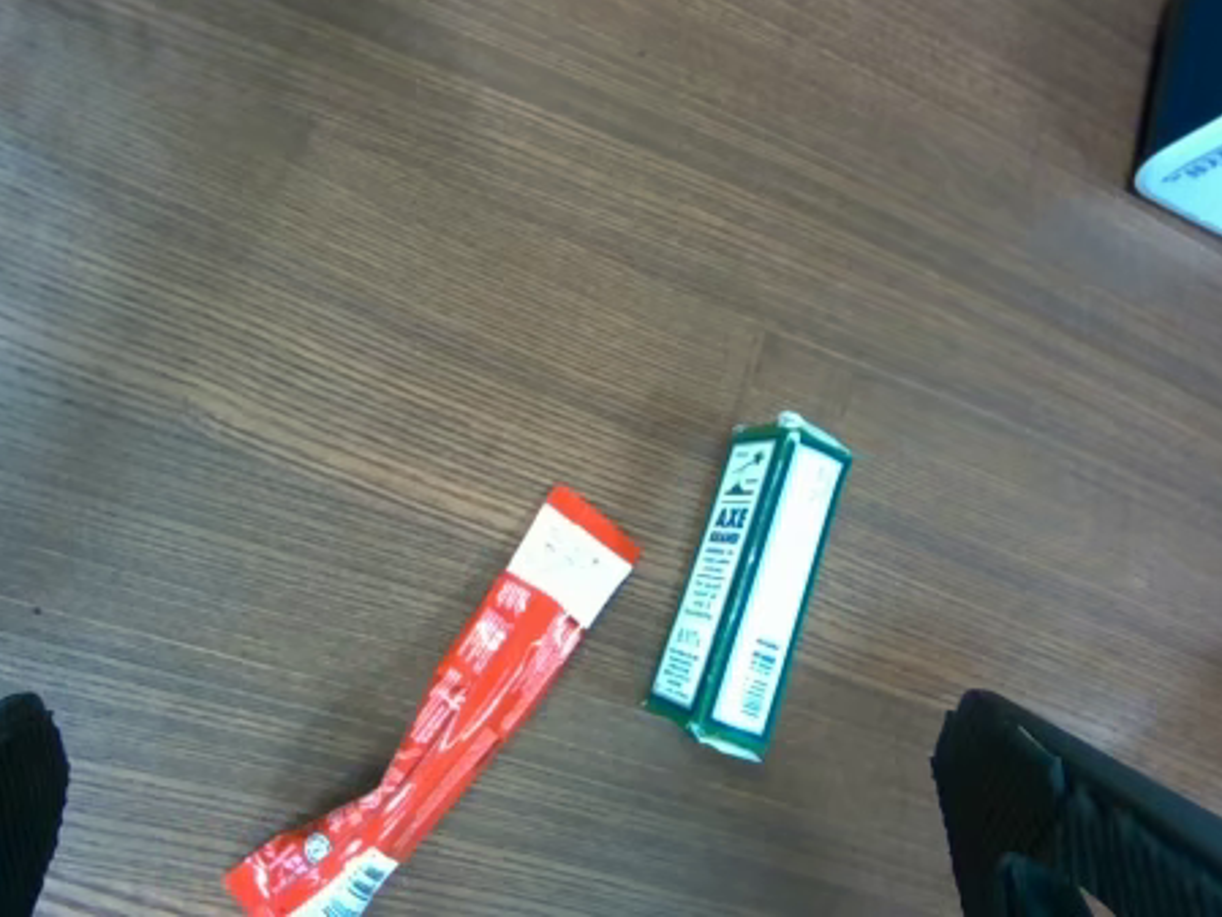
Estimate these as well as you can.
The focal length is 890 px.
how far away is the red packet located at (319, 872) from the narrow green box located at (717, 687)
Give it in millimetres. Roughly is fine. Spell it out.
one hundred twenty-one millimetres
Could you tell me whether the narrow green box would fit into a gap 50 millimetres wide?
yep
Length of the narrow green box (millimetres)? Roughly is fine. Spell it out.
ninety-nine millimetres
